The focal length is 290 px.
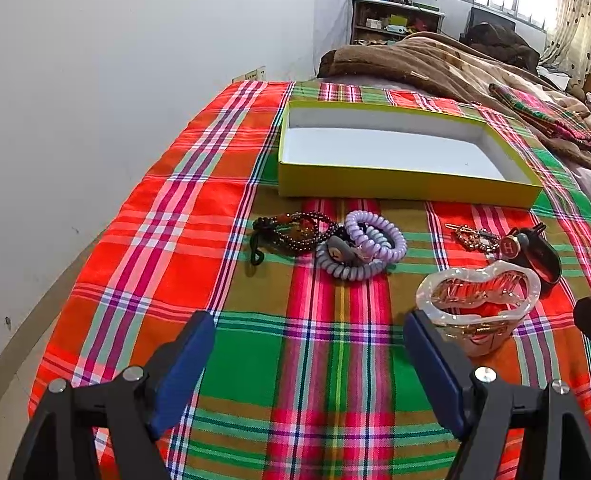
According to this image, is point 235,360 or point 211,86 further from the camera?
point 211,86

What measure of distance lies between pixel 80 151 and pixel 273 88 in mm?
613

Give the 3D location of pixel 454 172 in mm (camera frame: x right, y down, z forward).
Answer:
(175, -75, 283)

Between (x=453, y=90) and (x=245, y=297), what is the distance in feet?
2.109

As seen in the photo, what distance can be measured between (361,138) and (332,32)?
189.6cm

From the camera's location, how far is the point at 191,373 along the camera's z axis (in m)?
0.086

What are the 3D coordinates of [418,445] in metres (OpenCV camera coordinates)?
(0.065, 0.111, 0.118)

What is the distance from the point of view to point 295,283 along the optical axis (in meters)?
0.196

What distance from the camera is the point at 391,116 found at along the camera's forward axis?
0.332m

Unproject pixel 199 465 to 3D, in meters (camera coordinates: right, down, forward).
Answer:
(-0.051, 0.118, 0.113)

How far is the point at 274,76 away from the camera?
4.410ft

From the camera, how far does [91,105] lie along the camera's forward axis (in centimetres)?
60.7

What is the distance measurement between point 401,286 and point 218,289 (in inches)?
4.97

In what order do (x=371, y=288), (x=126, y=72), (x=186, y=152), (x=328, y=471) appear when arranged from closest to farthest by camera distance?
(x=328, y=471)
(x=371, y=288)
(x=186, y=152)
(x=126, y=72)

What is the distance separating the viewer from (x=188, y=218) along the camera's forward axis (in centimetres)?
23.6

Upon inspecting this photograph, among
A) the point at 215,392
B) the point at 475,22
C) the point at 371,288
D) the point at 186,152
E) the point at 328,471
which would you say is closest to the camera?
the point at 328,471

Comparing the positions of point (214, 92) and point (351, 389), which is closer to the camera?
point (351, 389)

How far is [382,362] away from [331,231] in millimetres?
100

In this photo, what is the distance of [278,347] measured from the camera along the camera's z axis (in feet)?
0.535

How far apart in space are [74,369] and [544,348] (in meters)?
0.332

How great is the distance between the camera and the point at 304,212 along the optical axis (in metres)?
0.240

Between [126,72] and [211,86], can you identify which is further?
[211,86]

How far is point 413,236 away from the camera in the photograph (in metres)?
0.222
